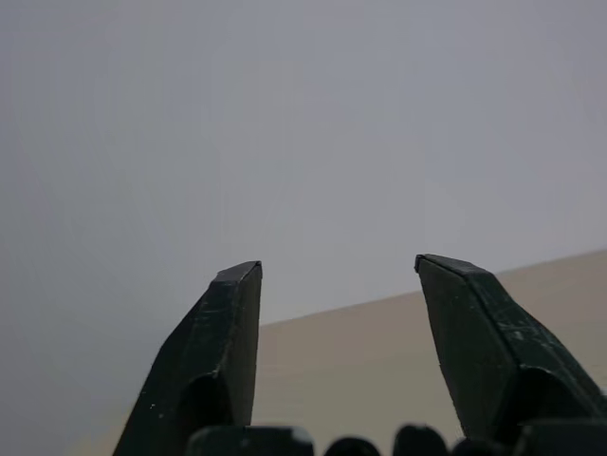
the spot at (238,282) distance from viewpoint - 3.0 inches
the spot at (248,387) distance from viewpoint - 3.0 inches
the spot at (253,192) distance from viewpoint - 24.3 inches
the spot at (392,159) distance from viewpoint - 22.7 inches
